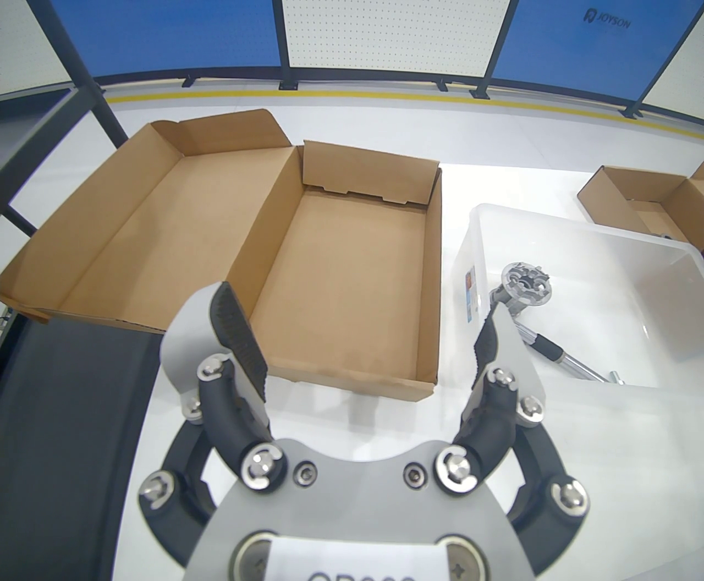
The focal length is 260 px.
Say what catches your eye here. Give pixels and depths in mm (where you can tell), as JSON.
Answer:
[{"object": "thin metal rod", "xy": [555, 352], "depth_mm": 293}, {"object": "clear plastic bin", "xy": [577, 231]}, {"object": "cast metal hub", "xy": [527, 283], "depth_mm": 298}]

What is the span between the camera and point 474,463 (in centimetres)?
6.1

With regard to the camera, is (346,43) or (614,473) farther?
(346,43)

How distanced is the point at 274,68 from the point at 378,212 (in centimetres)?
179.0

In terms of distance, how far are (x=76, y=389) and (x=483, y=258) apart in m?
0.451

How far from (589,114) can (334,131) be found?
6.654 ft

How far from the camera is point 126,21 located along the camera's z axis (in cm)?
122.1

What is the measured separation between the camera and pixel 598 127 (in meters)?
1.750

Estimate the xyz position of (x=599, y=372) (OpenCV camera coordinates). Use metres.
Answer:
(0.301, 0.097, 0.299)

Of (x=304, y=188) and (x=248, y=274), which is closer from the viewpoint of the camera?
(x=248, y=274)

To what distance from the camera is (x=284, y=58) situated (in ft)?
4.963

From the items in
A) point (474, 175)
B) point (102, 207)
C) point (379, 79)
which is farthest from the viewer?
point (379, 79)

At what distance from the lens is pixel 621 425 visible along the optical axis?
0.882ft

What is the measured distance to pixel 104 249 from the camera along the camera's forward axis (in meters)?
0.323

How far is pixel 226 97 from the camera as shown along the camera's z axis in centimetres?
154.8

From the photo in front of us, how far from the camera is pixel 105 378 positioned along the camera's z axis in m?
0.271

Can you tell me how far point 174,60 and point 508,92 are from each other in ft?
7.417

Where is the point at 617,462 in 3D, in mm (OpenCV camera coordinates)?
(283, 181, 249)
